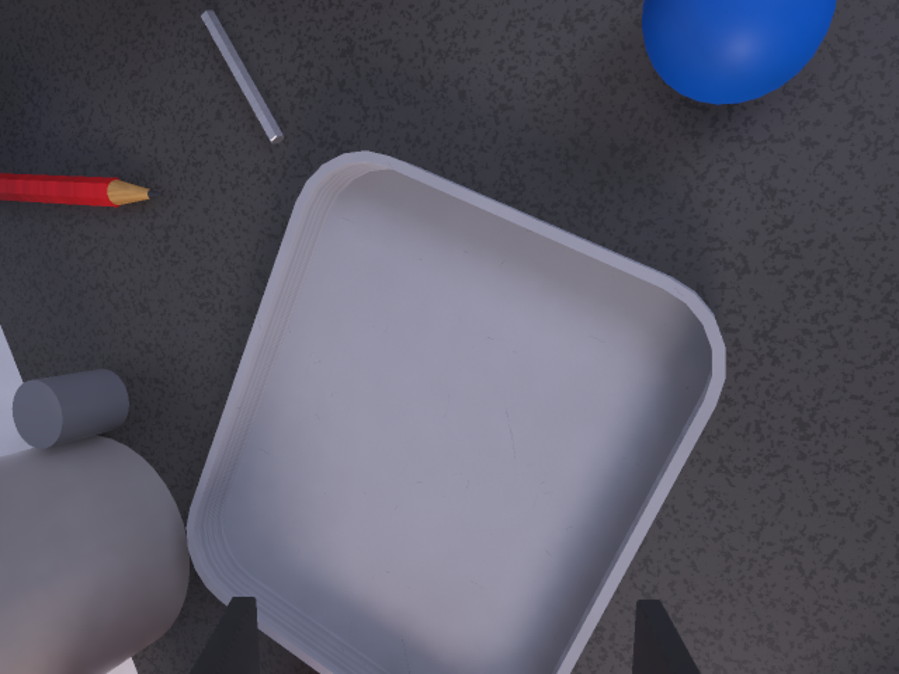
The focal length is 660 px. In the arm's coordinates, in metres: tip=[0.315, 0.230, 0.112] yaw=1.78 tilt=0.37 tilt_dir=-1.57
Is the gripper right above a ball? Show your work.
Ball: at (732, 44)
Where the gripper would land: (556, 487)
Gap right in the picture ~ 0.039 m
Gap up in the picture ~ 0.108 m
Picture right, in the arm's axes = (cos(yaw), sin(yaw)) = (cos(1.78), sin(1.78)) = (-0.208, 0.978)
Picture up, in the arm's axes = (-sin(yaw), cos(yaw)) = (-0.978, -0.208)
Move = gap right * picture right + gap up * picture up = 0.039 * (-0.208, 0.978) + 0.108 * (-0.978, -0.208) = (-0.114, 0.016) m
Target = tip + move = (0.315, 0.230) + (-0.114, 0.016) = (0.201, 0.246) m
Distance to move = sqrt((-0.114)**2 + 0.016**2) = 0.115 m
Lined up (within 0.02 m)? 0.115 >= 0.02, so no
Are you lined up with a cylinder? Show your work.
Cylinder: at (69, 407)
Where the gripper would land: (556, 487)
Gap right in the picture ~ -0.164 m
Gap up in the picture ~ 0.013 m
Picture right, in the arm's axes = (cos(yaw), sin(yaw)) = (cos(1.78), sin(1.78)) = (-0.208, 0.978)
Picture up, in the arm's axes = (-sin(yaw), cos(yaw)) = (-0.978, -0.208)
Move = gap right * picture right + gap up * picture up = -0.164 * (-0.208, 0.978) + 0.013 * (-0.978, -0.208) = (0.021, -0.163) m
Target = tip + move = (0.315, 0.230) + (0.021, -0.163) = (0.336, 0.067) m
Distance to move = sqrt(0.021**2 + (-0.163)**2) = 0.164 m
Lined up (within 0.02 m)? 0.164 >= 0.02, so no
